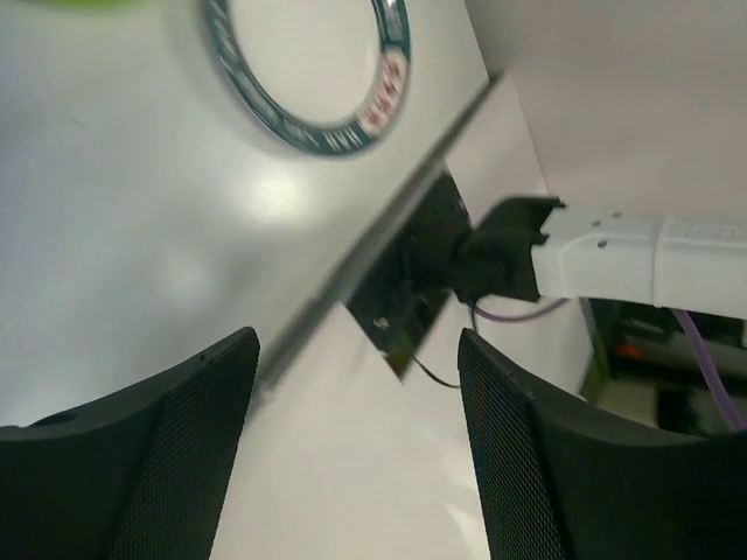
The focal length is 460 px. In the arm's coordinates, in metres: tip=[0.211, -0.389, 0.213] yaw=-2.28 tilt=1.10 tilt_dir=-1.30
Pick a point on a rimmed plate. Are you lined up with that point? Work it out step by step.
Rimmed plate: pixel (320, 67)
Where the gripper would land if lowered straight down: (133, 298)
Error right in the image ≈ 0.139 m
Error up in the image ≈ 0.179 m
Image right, in the arm's axes = (cos(yaw), sin(yaw)) = (cos(-2.28), sin(-2.28)) = (-0.651, -0.759)
Image up, in the arm's axes = (-sin(yaw), cos(yaw)) = (0.759, -0.651)
Move = error right * image right + error up * image up = 0.139 * (-0.651, -0.759) + 0.179 * (0.759, -0.651) = (0.045, -0.222) m
New position = tip + move = (0.211, -0.389) + (0.045, -0.222) = (0.256, -0.611) m
Distance to move = sqrt(0.045^2 + (-0.222)^2) = 0.227 m
Lined up (within 0.02 m)? 0.227 >= 0.02, so no
